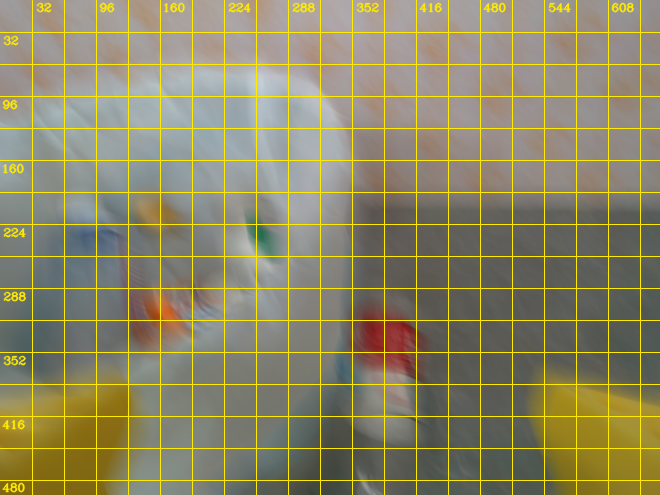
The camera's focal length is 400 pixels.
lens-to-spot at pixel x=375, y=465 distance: 32.7 cm.
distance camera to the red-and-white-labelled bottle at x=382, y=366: 35.1 cm.
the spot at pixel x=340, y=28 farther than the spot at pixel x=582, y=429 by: 38.9 cm.
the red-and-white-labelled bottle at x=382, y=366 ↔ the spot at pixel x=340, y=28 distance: 37.8 cm.
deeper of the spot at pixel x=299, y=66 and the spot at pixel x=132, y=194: The spot at pixel x=299, y=66.
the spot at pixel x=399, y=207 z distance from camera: 59.7 cm.
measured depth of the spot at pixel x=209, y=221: 35.2 cm.
